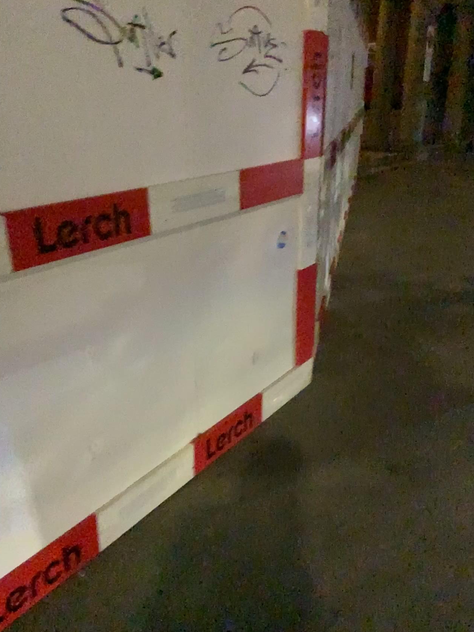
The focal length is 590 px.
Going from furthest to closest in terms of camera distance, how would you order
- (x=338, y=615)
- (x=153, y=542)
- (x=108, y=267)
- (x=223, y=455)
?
(x=108, y=267), (x=338, y=615), (x=223, y=455), (x=153, y=542)

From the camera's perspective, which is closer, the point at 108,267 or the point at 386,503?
the point at 386,503

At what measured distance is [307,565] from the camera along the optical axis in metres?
1.59

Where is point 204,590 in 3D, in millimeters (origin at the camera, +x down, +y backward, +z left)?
(548, -1181, 66)

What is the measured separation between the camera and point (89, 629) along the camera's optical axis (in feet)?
4.16

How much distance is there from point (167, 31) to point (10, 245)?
2.07 ft

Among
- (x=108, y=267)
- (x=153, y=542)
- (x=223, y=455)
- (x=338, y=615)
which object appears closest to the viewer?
(x=153, y=542)

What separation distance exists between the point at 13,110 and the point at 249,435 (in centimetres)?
95

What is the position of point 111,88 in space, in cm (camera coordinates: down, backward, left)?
(-64, -167, 35)

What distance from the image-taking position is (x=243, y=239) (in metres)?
1.34

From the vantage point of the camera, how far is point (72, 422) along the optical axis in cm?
123

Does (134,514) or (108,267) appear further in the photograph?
(108,267)

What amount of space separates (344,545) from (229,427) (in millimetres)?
623

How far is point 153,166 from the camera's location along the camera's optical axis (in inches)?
60.0

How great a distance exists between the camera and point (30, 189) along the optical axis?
1499 mm

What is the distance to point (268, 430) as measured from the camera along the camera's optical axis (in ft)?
4.32

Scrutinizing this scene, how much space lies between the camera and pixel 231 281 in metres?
1.31

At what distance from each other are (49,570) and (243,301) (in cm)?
67

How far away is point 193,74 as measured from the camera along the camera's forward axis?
157cm

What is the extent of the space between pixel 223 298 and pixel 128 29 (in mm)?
632

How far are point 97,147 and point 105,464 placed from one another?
89 cm

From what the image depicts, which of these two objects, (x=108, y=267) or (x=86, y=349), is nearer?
(x=86, y=349)

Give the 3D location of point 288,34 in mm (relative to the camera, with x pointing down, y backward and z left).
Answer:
(-1080, -2285, -197)
